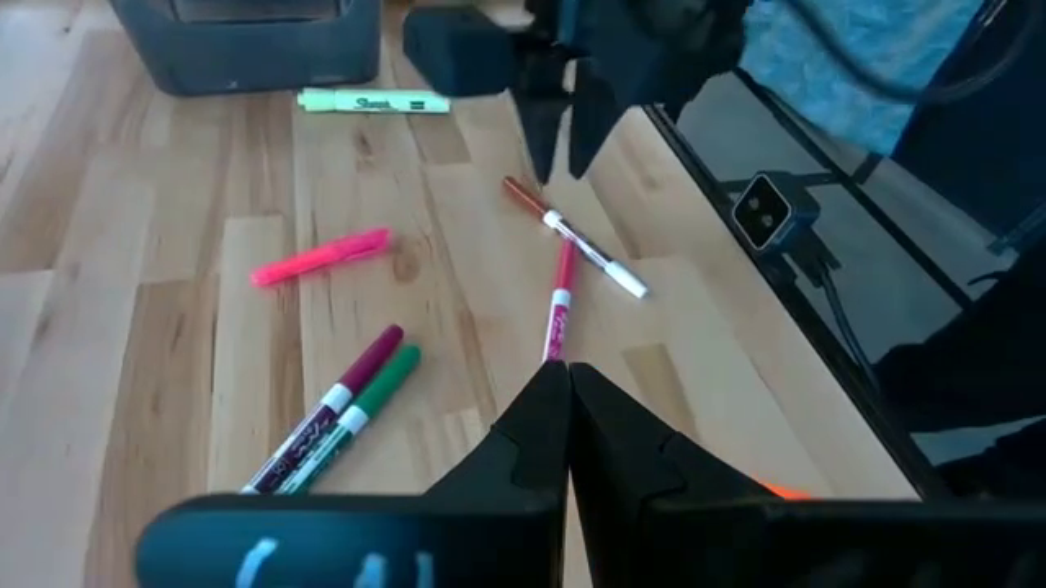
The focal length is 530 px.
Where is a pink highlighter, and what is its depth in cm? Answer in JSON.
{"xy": [319, 258], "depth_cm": 32.8}
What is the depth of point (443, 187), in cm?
39.6
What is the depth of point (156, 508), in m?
0.23
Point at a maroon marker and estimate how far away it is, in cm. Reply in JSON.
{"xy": [337, 397], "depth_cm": 26.8}
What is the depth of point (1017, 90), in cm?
166.8
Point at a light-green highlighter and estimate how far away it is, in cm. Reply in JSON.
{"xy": [375, 100], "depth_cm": 43.6}
